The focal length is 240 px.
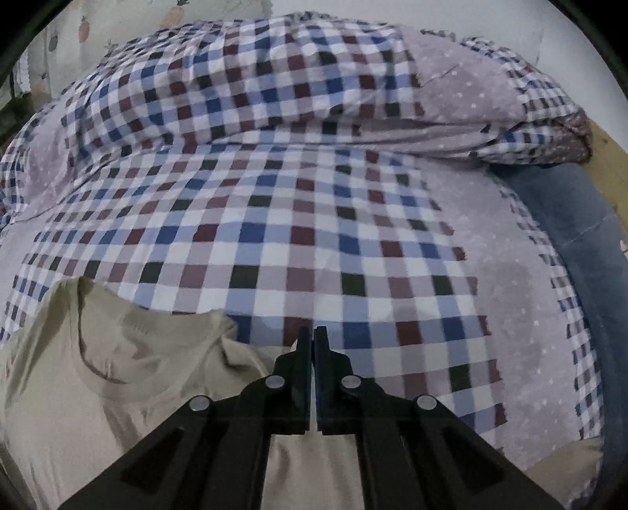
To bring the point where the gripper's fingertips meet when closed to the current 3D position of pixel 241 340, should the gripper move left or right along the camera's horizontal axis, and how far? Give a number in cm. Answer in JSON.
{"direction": "left", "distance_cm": 5.4}

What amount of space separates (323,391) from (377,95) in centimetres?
40.9

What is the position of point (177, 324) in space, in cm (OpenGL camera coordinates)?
(-11.1, -4.5, -18.0)

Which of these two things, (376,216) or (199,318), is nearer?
(199,318)

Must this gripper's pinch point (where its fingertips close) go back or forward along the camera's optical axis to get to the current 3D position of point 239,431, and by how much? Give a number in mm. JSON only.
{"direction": "back", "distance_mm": 77}

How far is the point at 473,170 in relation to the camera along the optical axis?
416mm

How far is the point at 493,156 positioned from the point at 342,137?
34.6 cm

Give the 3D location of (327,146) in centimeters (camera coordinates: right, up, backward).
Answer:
(3.1, 20.7, -36.2)

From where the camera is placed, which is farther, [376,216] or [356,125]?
[356,125]

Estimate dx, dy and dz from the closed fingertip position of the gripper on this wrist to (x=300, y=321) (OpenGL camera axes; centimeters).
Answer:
(-0.7, -0.6, -6.5)

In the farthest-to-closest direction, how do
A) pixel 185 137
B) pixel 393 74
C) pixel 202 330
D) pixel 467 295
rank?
pixel 185 137 → pixel 393 74 → pixel 467 295 → pixel 202 330

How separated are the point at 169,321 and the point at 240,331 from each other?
0.066 meters

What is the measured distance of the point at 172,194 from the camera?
279 millimetres

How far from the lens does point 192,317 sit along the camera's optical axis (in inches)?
7.26

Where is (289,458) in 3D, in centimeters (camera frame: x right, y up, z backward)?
(-1.4, -13.1, -13.2)

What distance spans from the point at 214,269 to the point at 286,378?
0.533ft

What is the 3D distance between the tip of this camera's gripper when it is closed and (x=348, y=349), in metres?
0.072

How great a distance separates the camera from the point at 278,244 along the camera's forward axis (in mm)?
237

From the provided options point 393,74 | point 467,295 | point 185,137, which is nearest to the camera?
point 467,295

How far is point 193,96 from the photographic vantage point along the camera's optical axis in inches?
11.49

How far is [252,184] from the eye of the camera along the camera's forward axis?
0.289 metres

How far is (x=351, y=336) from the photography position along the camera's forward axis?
19.6 centimetres

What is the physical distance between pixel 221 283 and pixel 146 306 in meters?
0.080

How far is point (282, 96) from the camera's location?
1.031ft

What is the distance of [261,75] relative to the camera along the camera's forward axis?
284 millimetres

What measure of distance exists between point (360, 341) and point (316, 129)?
0.347 m

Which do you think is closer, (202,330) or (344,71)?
(202,330)
